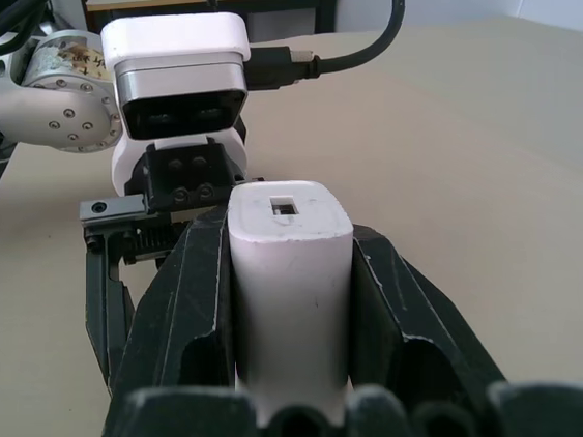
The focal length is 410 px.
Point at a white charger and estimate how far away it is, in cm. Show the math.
Position in the image: (289, 227)
Endpoints: (238, 304), (348, 301)
Apparent size = √((348 - 238)² + (304 - 301)²) = 110 px
Real size ≈ 2.0 cm
Distance = focal length × real size / apparent size = 410 × 2.0 / 110 = 7.5 cm
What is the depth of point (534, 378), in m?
0.161
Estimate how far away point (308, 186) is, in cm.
8.9
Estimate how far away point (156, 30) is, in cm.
12.8
